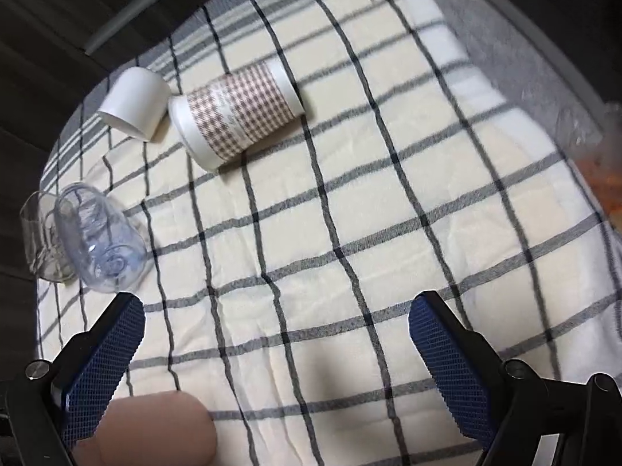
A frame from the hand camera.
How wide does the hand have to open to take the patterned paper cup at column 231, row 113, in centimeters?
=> 5.9 centimeters
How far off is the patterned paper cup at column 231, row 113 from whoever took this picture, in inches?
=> 10.2 inches
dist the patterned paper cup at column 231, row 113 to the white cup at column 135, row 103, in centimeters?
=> 13.3 centimeters
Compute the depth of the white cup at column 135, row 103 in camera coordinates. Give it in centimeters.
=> 33.0 centimeters
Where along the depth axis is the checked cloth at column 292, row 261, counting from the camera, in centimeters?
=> 25.5 centimeters
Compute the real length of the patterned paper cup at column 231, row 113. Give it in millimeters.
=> 94 millimeters
